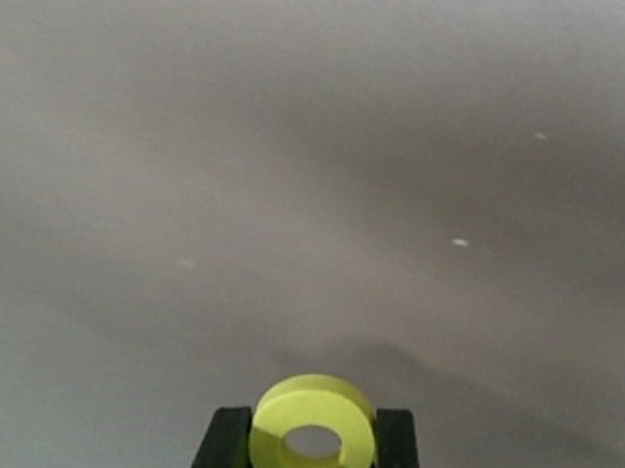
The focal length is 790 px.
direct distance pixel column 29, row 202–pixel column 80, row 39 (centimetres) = 4
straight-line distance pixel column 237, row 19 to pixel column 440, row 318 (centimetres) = 8
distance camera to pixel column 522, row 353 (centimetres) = 19
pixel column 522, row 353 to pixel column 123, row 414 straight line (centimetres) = 11
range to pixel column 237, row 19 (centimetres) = 18
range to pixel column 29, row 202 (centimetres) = 20
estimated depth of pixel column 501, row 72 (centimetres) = 17
